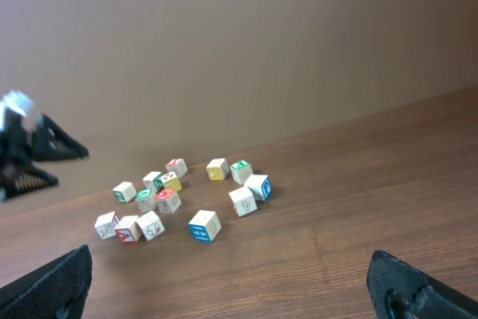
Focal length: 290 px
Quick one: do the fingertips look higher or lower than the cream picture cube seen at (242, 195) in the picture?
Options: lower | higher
lower

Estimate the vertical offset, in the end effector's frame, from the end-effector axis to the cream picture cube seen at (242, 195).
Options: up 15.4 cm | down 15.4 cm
down 15.4 cm

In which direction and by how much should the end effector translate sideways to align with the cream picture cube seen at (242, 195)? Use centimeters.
Right 1.6 cm.

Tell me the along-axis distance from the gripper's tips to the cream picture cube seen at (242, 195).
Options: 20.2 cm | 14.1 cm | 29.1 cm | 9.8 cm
29.1 cm

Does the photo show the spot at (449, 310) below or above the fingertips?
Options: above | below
below

